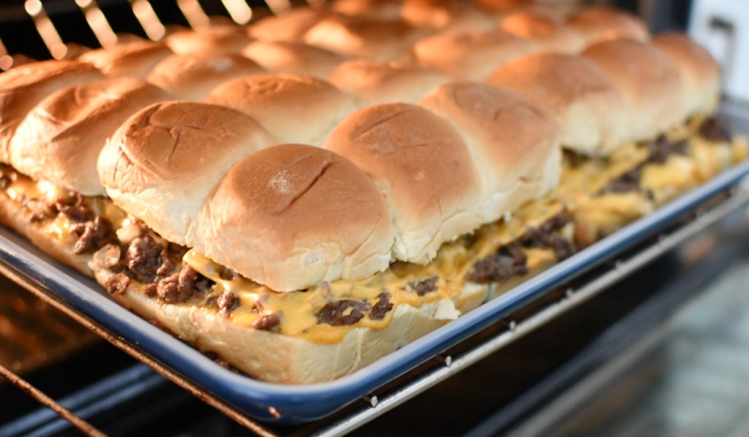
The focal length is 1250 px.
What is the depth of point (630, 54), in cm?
63.0
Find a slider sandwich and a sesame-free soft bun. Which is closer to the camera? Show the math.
Slider sandwich: pixel (199, 73), depth ~ 54.2 cm
Sesame-free soft bun: pixel (296, 220), depth ~ 44.5 cm
Compare the depths: 44.5 < 54.2
Answer: sesame-free soft bun
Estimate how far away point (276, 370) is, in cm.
44.4
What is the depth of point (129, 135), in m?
0.480
